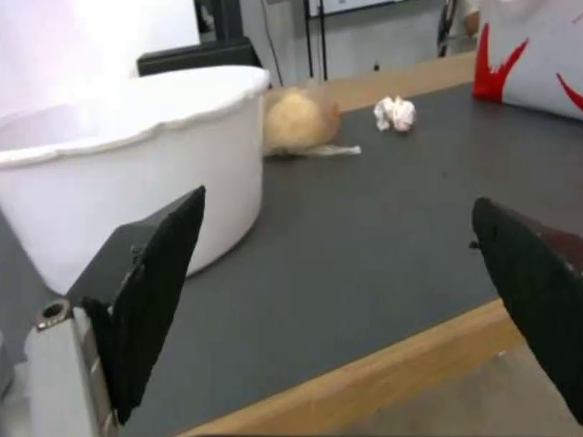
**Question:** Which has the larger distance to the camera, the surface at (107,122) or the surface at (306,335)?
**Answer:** the surface at (107,122)

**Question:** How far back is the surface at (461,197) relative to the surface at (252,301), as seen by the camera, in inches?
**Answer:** roughly 2.8 in

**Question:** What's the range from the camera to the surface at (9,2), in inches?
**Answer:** roughly 26.4 in

